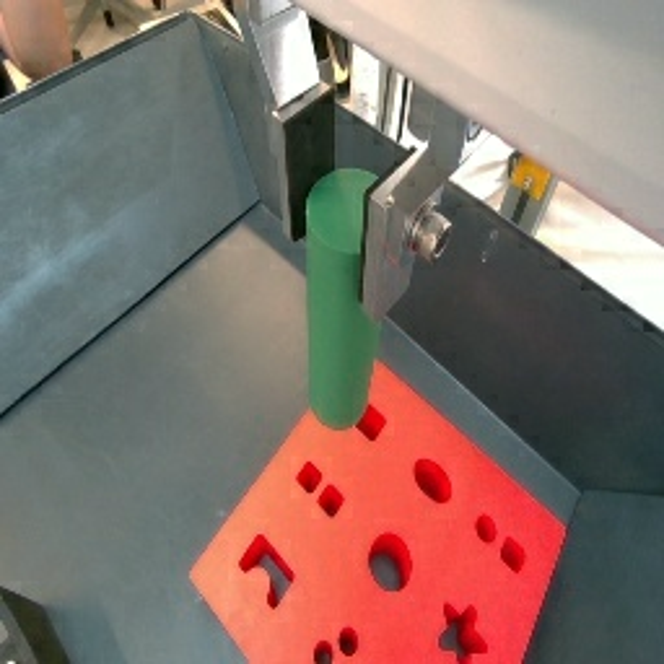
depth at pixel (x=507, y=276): 36.8 centimetres
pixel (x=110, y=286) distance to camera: 49.3 centimetres
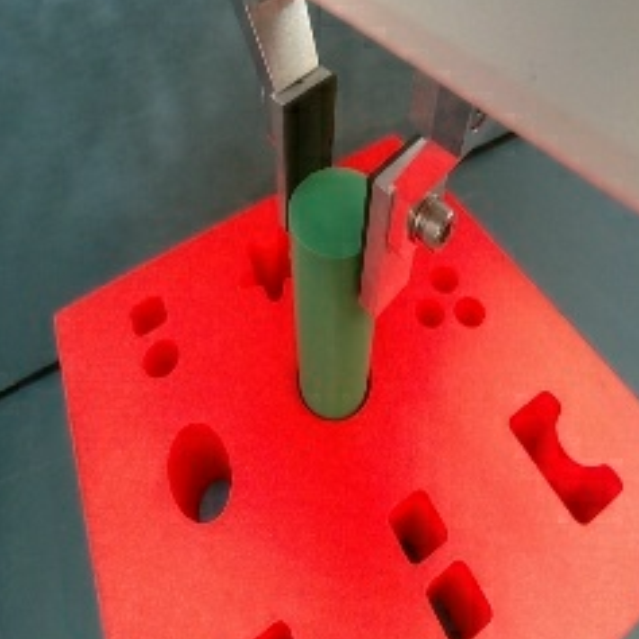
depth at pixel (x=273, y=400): 19.8 centimetres
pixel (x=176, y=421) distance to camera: 19.5 centimetres
